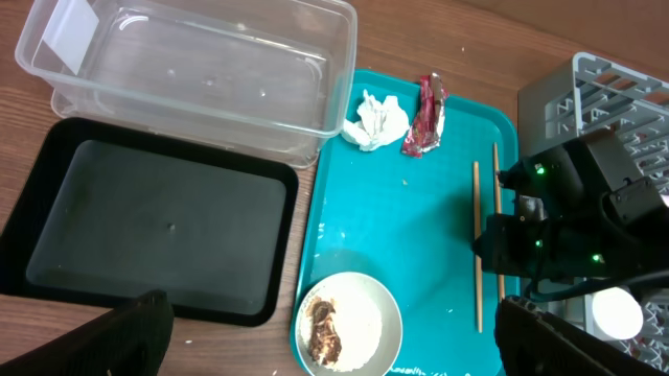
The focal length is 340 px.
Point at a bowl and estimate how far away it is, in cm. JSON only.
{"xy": [347, 283], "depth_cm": 41.1}
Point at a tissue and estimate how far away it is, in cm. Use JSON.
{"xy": [382, 126], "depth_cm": 45.9}
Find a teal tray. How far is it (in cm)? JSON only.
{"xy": [391, 225], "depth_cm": 45.8}
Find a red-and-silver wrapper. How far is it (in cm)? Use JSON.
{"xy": [421, 141], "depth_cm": 48.4}
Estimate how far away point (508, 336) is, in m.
0.090
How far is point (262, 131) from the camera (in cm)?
37.0
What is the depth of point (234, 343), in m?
0.377
